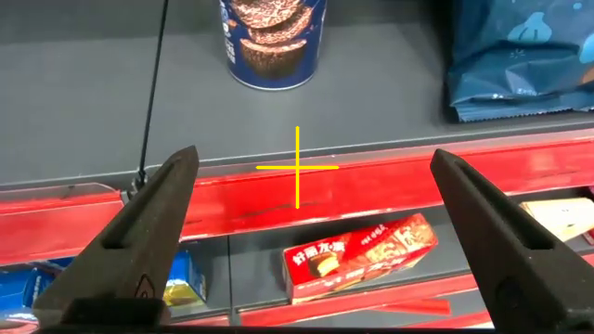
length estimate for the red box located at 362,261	238 mm
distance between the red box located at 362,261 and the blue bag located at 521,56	346 mm
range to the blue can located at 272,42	190 mm
